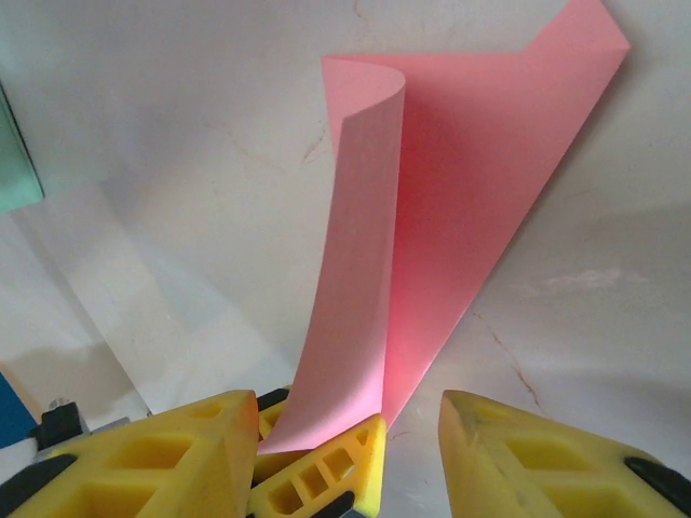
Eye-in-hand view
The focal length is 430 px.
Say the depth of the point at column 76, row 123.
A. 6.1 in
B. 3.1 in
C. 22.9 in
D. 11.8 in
D.
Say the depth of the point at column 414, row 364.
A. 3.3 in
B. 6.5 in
B.
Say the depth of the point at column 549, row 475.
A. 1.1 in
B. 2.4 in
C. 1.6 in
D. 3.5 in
B.
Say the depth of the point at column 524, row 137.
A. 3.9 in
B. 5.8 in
A.
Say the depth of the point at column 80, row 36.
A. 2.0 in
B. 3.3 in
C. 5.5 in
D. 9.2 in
D.
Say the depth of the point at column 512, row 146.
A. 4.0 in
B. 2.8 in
A.
